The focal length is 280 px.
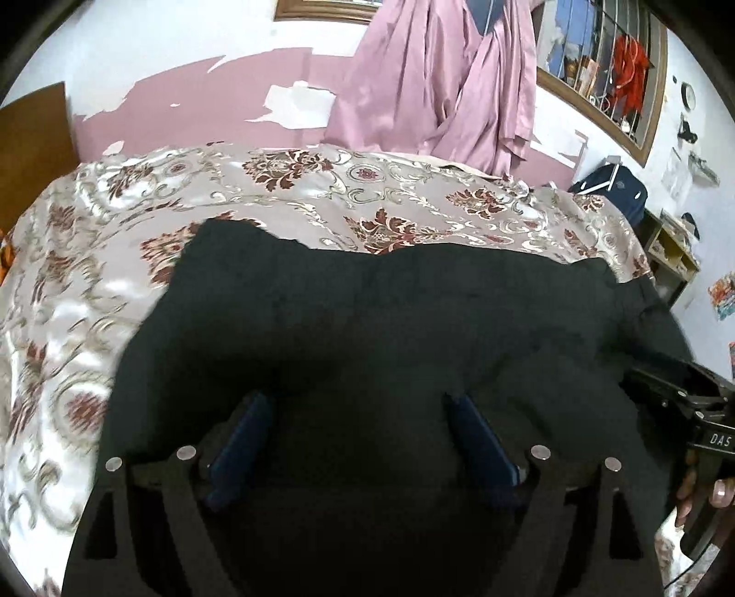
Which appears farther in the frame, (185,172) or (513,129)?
(513,129)

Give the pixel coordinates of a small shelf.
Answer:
[671,248]

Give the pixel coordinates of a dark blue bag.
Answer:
[613,192]

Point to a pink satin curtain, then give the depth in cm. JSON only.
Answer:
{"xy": [437, 83], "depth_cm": 60.1}

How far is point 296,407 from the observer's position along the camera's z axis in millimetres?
112

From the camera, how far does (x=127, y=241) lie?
9.42 inches

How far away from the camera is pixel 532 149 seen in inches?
31.19

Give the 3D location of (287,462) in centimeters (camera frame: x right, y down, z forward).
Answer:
(-2.7, 5.2, 9.2)

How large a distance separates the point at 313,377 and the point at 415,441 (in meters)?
0.053

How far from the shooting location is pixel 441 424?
4.11 inches

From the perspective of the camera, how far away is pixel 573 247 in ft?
2.115

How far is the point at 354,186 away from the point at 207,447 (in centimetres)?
55.4

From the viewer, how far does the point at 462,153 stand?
773 mm

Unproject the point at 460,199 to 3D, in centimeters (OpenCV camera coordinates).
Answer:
(23.0, -28.2, 59.7)

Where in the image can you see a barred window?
[607, 69]

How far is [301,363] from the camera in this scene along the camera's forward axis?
127mm

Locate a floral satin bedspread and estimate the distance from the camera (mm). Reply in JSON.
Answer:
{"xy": [299, 184], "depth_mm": 500}

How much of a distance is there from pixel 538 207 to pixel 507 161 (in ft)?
0.654

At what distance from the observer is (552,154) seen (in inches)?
31.57

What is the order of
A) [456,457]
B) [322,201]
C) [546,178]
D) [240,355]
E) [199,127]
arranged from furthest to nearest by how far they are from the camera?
[546,178]
[199,127]
[322,201]
[240,355]
[456,457]

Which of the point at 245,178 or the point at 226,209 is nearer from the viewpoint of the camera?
the point at 226,209

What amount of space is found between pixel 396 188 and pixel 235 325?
52.9 centimetres

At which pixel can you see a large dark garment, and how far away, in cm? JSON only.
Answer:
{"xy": [391, 331], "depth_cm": 13.8}
